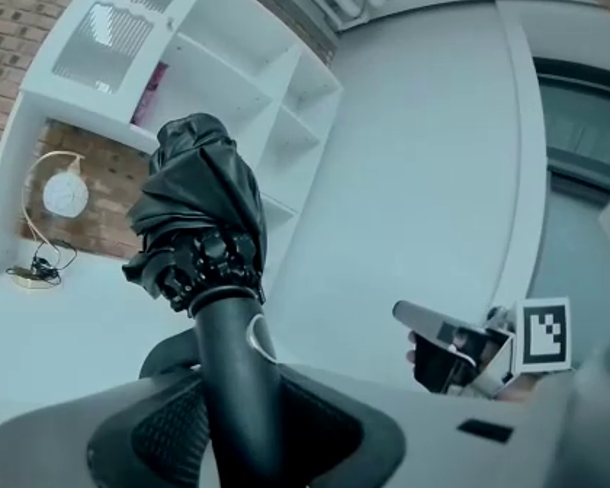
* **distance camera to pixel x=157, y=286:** 3.6 in.
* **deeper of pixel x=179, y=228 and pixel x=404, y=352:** Pixel x=404, y=352.
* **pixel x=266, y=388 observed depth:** 3.4 in.
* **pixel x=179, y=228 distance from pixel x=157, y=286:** 1.3 in.
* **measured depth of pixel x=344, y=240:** 38.9 in.
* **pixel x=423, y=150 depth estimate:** 34.0 in.
